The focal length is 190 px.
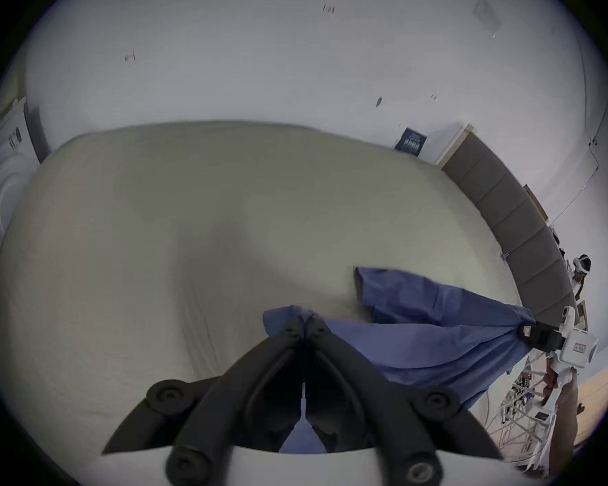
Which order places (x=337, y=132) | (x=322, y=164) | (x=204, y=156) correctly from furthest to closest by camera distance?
(x=337, y=132)
(x=322, y=164)
(x=204, y=156)

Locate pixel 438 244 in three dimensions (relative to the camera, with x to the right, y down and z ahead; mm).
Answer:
(402, 6, 488)

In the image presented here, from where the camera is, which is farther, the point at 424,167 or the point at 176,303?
the point at 424,167

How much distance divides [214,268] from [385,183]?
0.56m

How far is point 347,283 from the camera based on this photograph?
34.3 centimetres

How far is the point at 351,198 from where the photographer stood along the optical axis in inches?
18.89

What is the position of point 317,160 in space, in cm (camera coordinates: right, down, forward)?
(4.0, -24.5, 54.1)

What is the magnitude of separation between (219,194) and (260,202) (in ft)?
0.29

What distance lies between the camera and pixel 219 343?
23.4 centimetres

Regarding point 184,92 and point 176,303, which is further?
point 184,92

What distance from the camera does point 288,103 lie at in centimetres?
59.2

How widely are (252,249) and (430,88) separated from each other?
3.260ft

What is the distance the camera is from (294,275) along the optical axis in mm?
325

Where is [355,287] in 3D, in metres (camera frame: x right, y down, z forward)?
(0.094, 0.083, 0.342)

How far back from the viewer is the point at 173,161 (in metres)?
0.39

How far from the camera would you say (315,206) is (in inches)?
16.80

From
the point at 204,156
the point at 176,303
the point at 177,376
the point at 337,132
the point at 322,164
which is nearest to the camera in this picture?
the point at 177,376

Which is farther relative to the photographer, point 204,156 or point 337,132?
point 337,132

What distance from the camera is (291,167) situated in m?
0.49

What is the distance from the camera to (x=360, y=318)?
312 millimetres

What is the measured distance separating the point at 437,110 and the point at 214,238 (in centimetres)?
109.9

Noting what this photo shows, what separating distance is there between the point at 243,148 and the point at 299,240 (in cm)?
33.0

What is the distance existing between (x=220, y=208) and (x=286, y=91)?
51.7 cm
